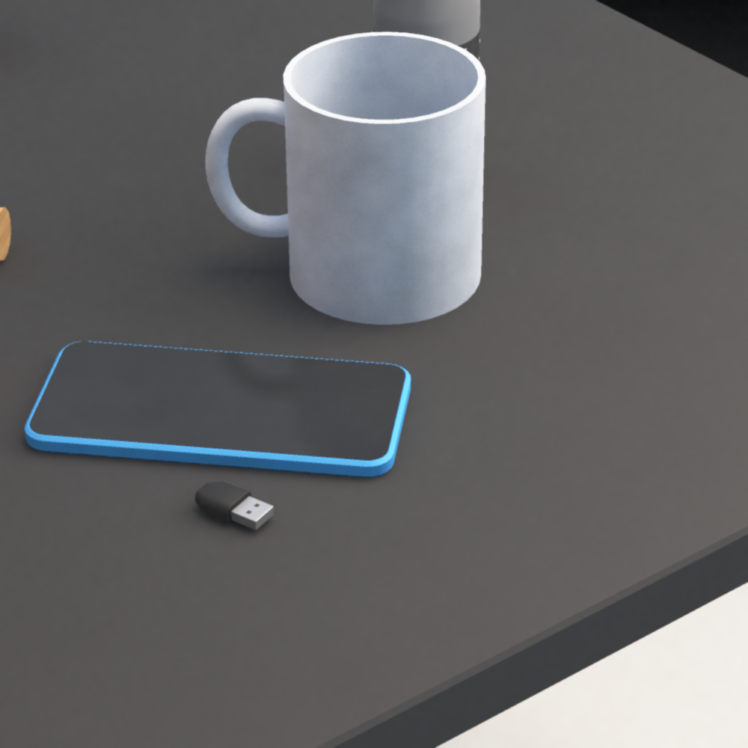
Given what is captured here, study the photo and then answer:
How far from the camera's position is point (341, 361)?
97.5cm

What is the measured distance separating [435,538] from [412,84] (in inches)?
9.86

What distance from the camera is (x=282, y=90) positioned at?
1.205m

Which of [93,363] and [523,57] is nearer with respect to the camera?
[93,363]

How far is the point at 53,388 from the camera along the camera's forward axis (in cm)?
95.9

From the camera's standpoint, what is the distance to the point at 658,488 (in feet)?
2.991

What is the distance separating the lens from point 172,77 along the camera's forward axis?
3.999ft

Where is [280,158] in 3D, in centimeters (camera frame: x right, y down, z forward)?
(-4.7, -10.9, 114.2)

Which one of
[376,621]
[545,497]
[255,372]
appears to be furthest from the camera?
[255,372]

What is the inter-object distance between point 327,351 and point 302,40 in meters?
0.314

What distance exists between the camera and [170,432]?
932mm

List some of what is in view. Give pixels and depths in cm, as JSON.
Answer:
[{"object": "mug", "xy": [373, 179], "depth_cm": 97.3}]

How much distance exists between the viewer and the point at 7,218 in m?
1.062

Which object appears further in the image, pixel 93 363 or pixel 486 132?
pixel 486 132

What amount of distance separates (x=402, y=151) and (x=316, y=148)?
0.126ft

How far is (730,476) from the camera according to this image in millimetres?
918

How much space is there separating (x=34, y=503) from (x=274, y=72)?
1.282 ft

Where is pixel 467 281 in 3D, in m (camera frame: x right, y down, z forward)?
(0.042, -0.042, 1.025)
